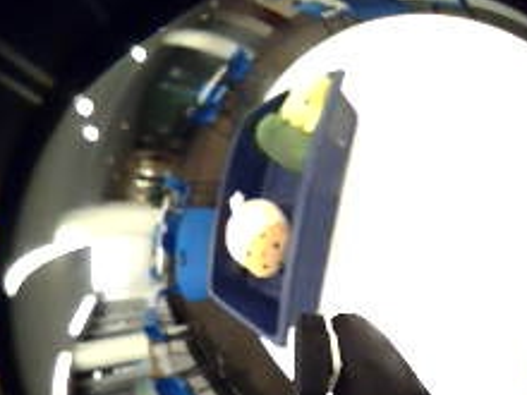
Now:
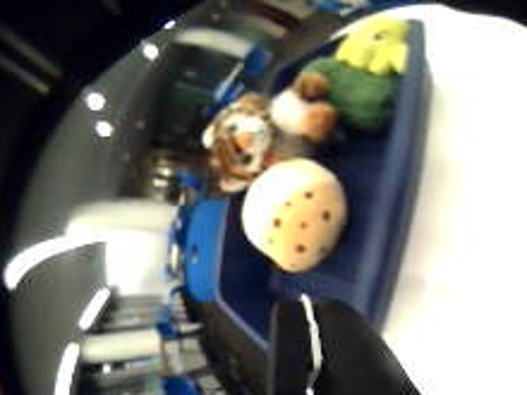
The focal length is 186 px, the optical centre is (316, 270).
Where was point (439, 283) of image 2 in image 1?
[349, 276]
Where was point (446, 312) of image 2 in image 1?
[355, 296]
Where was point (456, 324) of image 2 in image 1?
[362, 304]
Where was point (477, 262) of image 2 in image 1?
[374, 261]
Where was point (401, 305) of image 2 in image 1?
[327, 292]
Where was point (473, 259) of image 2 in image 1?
[371, 259]
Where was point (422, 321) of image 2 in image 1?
[341, 303]
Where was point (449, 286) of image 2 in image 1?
[355, 278]
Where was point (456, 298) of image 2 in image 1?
[361, 286]
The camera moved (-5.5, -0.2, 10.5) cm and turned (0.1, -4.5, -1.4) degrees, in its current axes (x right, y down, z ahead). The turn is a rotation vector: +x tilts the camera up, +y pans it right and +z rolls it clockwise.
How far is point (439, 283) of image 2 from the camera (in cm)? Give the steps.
Match in image 1: (349, 276)
Lens distortion: too large to triangulate
Estimated depth ≈ 16.9 cm
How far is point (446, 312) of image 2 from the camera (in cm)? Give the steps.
Match in image 1: (355, 296)
Lens distortion: too large to triangulate
Estimated depth ≈ 16.4 cm
